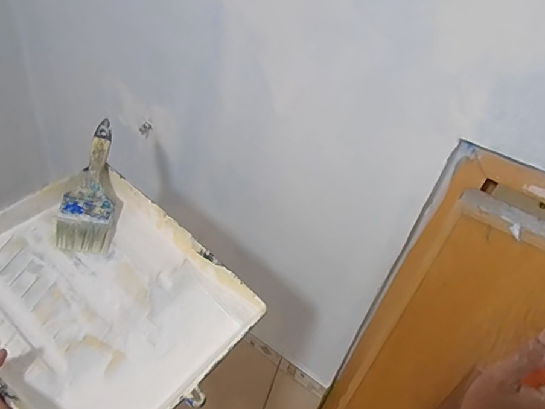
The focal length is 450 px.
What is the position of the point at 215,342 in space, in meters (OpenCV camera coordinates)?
(-0.078, 0.189, 0.592)

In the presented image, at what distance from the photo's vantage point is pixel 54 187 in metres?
0.616

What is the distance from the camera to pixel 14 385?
18.58 inches

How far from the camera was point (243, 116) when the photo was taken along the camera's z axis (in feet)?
2.514

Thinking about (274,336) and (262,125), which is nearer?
(262,125)

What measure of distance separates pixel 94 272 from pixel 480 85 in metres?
0.518

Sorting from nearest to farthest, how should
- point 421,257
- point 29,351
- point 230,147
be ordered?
point 29,351
point 421,257
point 230,147

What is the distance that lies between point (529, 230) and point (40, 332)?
1.918 ft

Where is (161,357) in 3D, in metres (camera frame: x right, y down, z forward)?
(-0.144, 0.198, 0.552)

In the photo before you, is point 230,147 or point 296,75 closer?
point 296,75

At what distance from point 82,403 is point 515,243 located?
544mm

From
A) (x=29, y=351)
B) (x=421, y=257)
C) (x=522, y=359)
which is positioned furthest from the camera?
(x=421, y=257)

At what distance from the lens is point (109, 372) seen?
51.8cm

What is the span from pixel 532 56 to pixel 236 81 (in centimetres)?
40.4

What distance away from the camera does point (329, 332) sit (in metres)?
0.830

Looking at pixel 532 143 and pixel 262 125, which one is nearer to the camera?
pixel 532 143

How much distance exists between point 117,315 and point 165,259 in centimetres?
10.4

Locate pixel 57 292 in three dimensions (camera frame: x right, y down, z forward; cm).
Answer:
(-27.9, 11.4, 54.5)

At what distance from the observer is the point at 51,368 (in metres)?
0.496

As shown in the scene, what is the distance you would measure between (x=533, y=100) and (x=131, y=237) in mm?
506

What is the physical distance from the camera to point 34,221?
59.4 cm

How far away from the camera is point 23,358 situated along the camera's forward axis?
1.595 ft

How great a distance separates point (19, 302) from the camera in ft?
1.698
